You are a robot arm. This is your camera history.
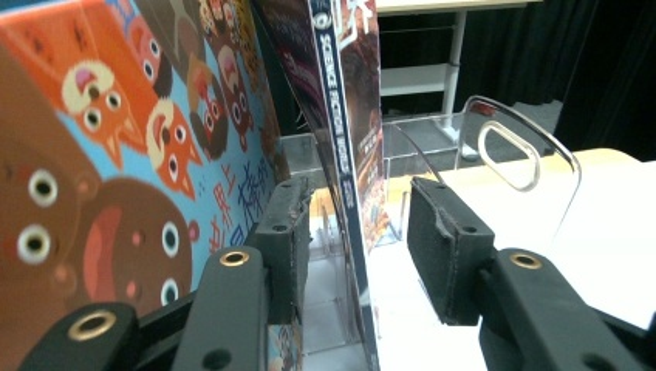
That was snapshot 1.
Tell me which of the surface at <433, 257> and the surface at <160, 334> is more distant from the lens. surface at <433, 257>
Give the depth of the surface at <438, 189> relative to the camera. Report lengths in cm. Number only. 9.8
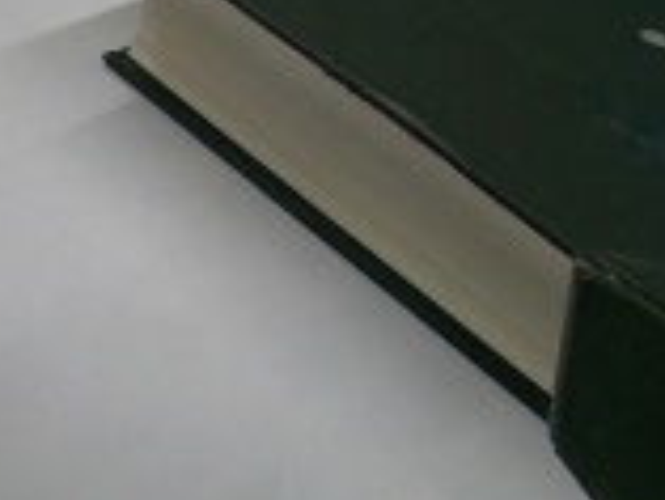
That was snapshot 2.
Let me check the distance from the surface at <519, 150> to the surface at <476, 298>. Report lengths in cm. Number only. 3.3
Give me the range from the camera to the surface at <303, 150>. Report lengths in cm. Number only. 23.0
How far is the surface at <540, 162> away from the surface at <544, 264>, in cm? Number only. 2.3
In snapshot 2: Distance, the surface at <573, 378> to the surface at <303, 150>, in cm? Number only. 13.8
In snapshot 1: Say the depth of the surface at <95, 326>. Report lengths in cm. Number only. 5.5
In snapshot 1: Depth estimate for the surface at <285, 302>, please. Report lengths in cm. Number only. 7.8
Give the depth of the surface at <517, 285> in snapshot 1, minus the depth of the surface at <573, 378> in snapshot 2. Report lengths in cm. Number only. -3.9
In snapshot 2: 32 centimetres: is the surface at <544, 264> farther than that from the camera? no
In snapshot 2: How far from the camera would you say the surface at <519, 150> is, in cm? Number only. 20.3
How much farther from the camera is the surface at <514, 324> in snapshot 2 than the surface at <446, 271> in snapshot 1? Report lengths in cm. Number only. 12.6
